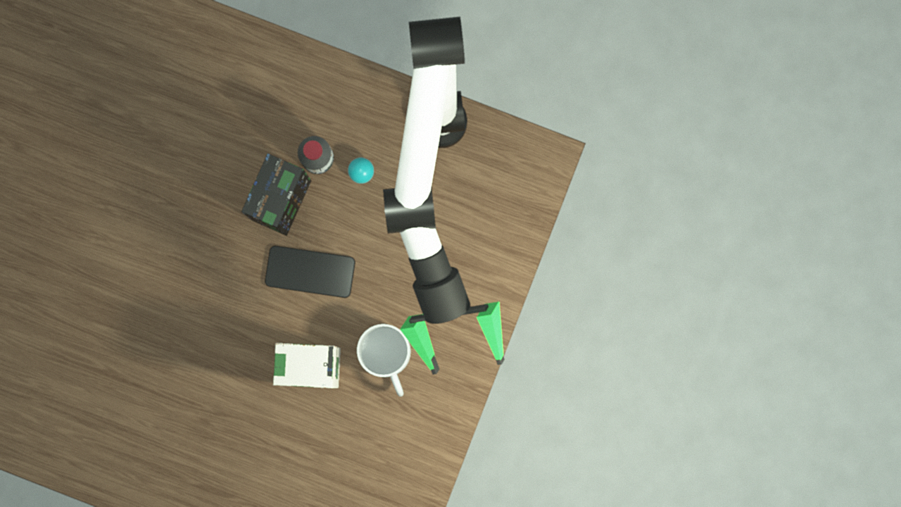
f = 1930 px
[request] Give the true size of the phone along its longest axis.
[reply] 0.14 m
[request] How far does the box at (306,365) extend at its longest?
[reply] 0.10 m
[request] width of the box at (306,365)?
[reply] 0.06 m
